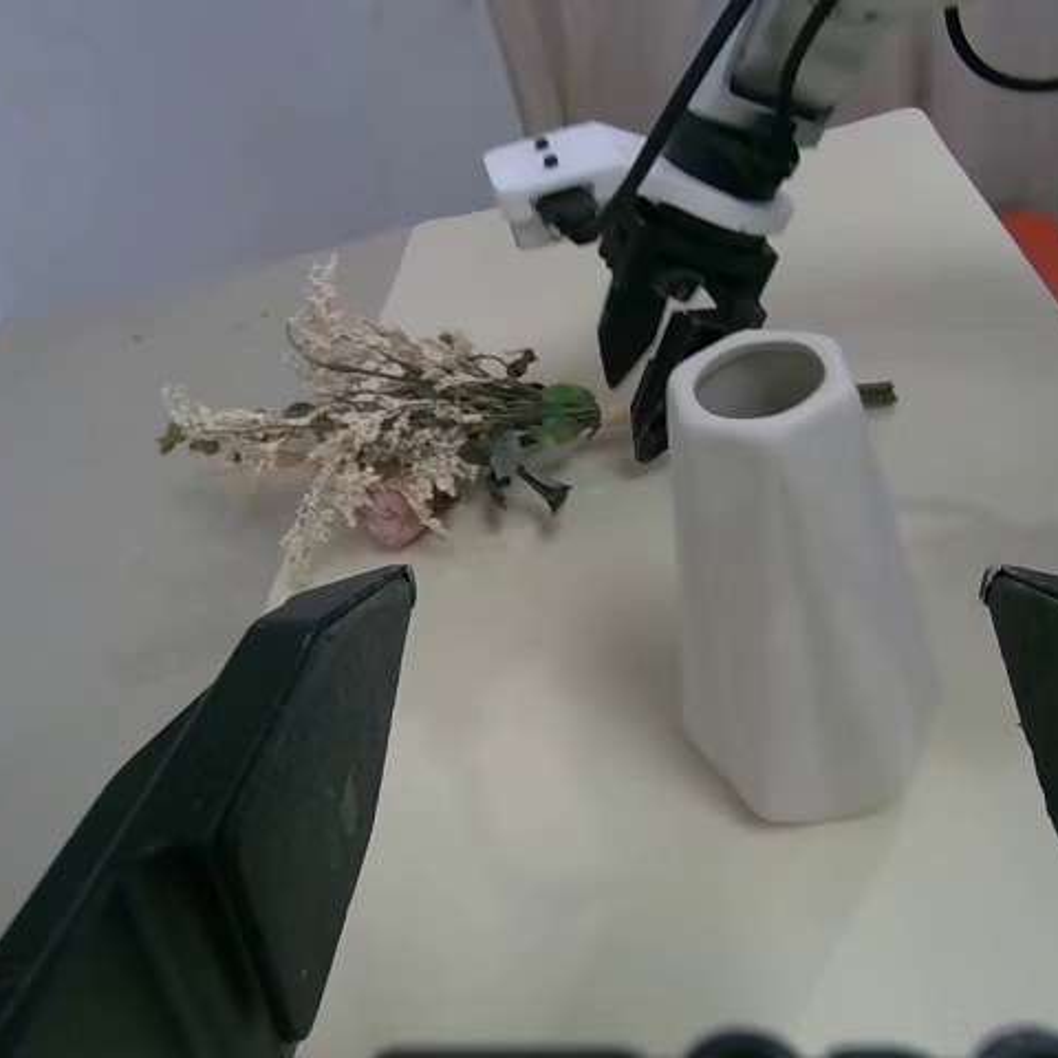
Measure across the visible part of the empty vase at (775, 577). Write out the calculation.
Physical size ≈ 6.7 cm
Endpoints: (682, 582), (909, 571)
Apparent size = √((909 − 682)² + (582 − 571)²) = 227 px
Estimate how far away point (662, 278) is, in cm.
37.1
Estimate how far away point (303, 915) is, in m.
0.07
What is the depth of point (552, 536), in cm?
38.6
